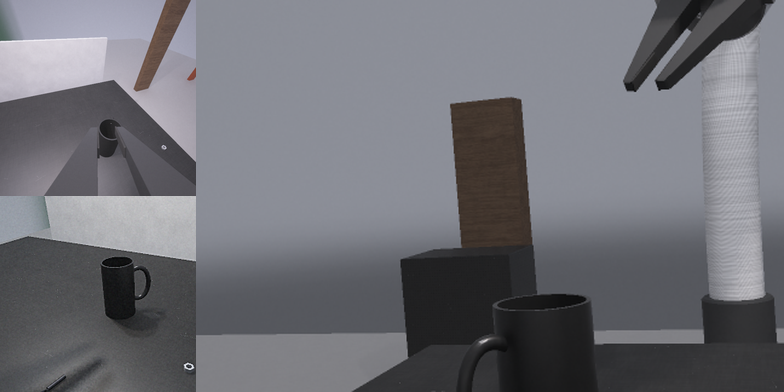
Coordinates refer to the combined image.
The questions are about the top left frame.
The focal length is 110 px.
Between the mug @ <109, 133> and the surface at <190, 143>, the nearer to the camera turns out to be the mug @ <109, 133>.
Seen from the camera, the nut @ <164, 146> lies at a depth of three hundred seventy-two millimetres.
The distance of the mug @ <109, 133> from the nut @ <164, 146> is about two hundred millimetres.
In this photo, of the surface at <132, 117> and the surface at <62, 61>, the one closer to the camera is the surface at <132, 117>.
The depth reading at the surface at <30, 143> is three hundred fifty-two millimetres.
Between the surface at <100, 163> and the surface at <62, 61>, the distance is five hundred seventy millimetres.
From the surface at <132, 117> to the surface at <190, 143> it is one thousand three hundred ninety-two millimetres.
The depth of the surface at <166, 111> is one thousand six hundred eighty-five millimetres.
